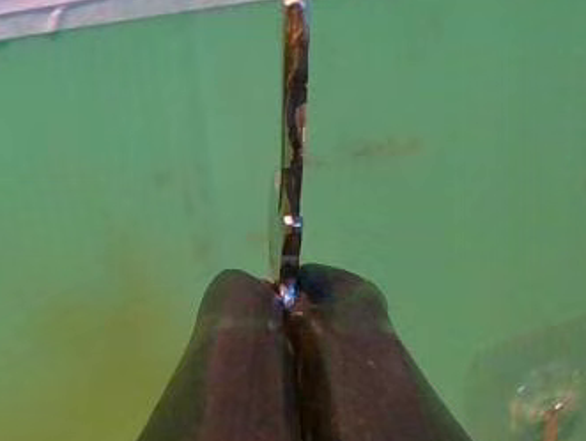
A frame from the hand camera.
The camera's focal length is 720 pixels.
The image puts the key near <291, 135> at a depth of 4.0 inches.
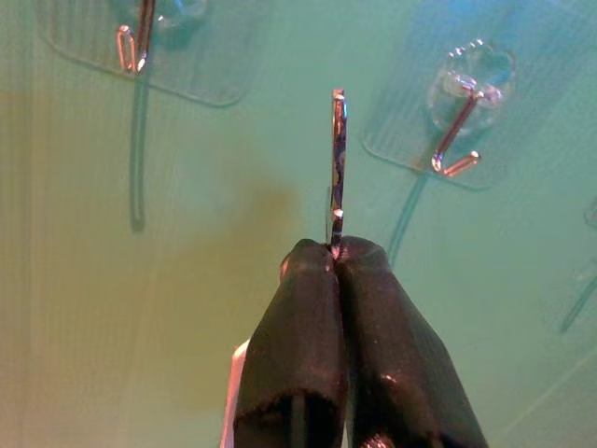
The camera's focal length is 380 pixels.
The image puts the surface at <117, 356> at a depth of 6.6 inches.
